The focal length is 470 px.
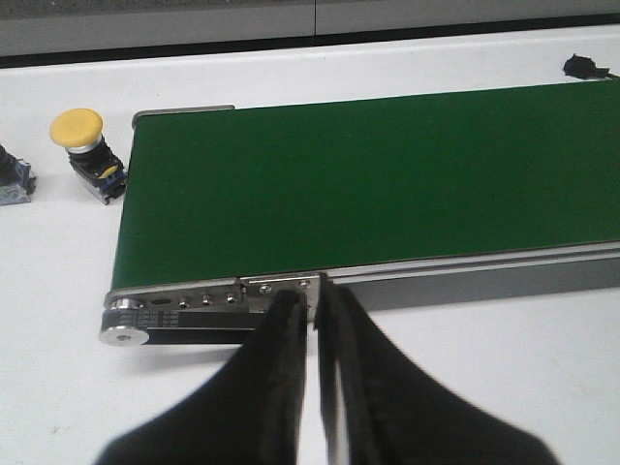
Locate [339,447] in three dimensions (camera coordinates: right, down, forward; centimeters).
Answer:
(0.5, 4.2, 8.6)

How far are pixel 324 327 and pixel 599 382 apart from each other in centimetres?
29.1

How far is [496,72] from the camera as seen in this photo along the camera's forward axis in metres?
0.512

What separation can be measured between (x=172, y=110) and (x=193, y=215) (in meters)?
0.105

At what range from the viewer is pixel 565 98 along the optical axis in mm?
386

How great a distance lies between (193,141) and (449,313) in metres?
0.230

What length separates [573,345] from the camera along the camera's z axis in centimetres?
33.6

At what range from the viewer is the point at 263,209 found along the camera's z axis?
0.324m

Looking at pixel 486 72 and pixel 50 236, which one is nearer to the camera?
pixel 50 236

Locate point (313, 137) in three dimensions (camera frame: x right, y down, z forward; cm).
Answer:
(0.2, -5.7, 36.4)

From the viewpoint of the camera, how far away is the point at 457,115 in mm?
376

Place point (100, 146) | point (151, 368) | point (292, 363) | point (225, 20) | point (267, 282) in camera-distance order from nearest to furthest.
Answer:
point (292, 363)
point (267, 282)
point (151, 368)
point (100, 146)
point (225, 20)

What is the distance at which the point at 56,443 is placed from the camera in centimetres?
30.2

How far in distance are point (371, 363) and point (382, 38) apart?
526 mm

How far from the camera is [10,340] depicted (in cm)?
34.1

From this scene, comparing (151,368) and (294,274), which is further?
(151,368)

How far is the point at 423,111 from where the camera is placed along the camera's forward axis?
379 mm

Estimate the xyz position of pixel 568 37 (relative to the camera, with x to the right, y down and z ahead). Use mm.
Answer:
(294, -199, 548)

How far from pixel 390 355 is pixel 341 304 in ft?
0.075

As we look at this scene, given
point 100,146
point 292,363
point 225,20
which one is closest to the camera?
point 292,363

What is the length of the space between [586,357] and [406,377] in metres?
0.320

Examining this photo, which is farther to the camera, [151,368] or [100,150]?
[100,150]

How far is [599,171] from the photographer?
34.1 cm
